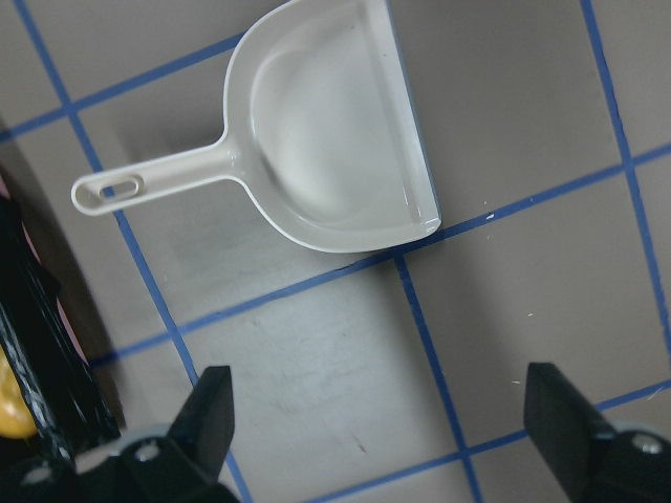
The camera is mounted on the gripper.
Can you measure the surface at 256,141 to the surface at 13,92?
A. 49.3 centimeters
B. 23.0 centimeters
B
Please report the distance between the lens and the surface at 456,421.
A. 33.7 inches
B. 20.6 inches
B
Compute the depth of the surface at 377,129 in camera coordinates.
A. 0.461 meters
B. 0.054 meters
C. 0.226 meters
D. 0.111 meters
A
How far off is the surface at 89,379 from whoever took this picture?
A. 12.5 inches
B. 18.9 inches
B
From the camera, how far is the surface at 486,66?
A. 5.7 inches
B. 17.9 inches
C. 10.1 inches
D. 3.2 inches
B
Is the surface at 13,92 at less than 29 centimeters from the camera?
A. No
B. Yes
A
